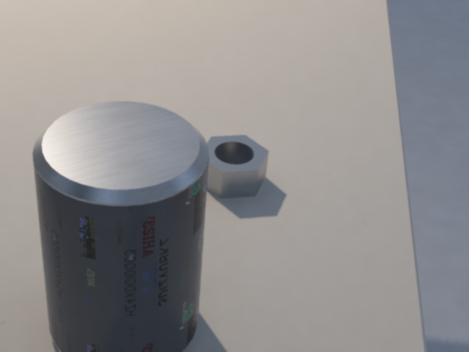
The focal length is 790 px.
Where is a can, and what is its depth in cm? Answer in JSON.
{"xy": [122, 226], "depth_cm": 31.3}
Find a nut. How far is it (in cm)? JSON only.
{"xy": [236, 175], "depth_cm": 47.7}
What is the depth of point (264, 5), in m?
0.718
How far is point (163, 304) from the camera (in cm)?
34.9
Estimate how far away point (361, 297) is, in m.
0.426
